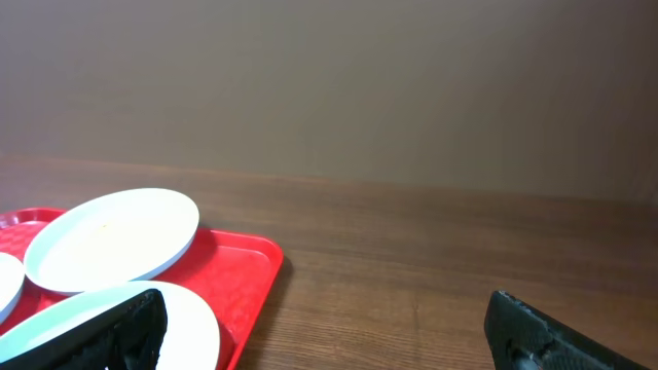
Can you tell how much farther the camera is from the spot at pixel column 294, row 145 than from the spot at pixel column 228, row 228? Reply in plain English.
Measured from the camera, the spot at pixel column 294, row 145 sits behind the spot at pixel column 228, row 228 by 14 cm.

i need the depth for the spot at pixel column 282, row 261
Reply in plain English.
Seen from the camera, the spot at pixel column 282, row 261 lies at a depth of 38 cm.

The spot at pixel column 298, row 75 is how far from the camera? Reply in plain English.
The distance between the lens and the spot at pixel column 298, row 75 is 56 cm.

